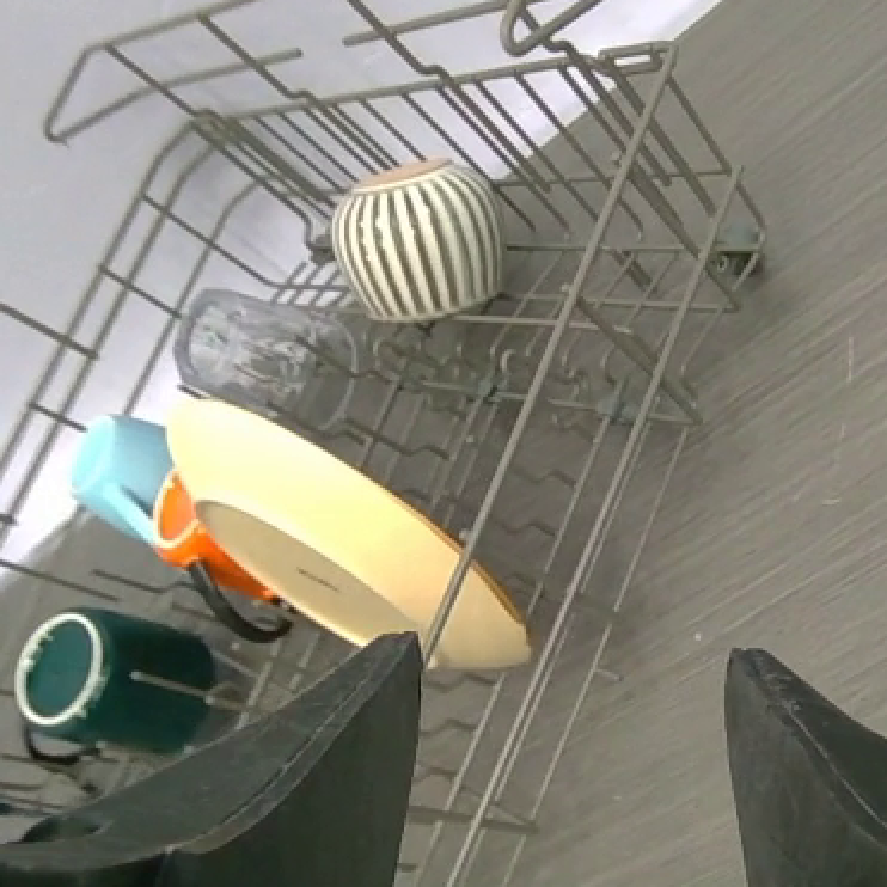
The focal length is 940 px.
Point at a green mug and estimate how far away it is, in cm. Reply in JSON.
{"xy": [87, 663], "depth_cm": 55.4}
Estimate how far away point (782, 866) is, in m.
0.11
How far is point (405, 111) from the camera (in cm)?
64.5
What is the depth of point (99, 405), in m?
0.81
